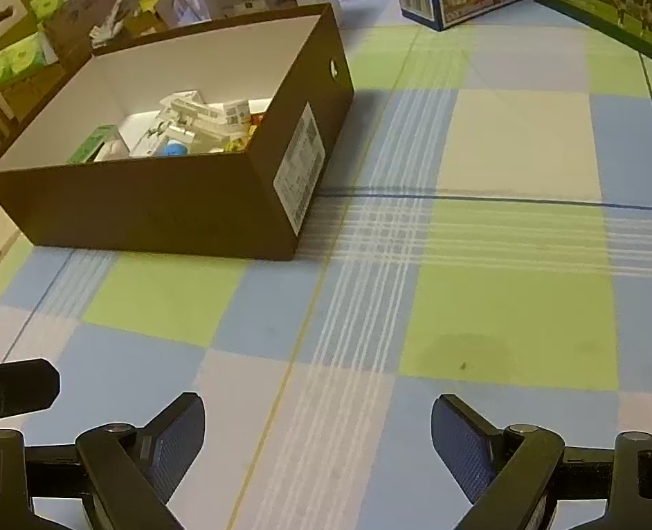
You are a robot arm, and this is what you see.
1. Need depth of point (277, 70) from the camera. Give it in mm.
569 mm.
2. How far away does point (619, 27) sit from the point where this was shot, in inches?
20.9 in.
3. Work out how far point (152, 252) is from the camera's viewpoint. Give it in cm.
48.1 cm.
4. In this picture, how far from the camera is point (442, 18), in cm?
62.6 cm.
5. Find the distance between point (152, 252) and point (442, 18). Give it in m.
0.475 m.
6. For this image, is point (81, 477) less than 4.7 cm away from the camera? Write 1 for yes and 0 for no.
0
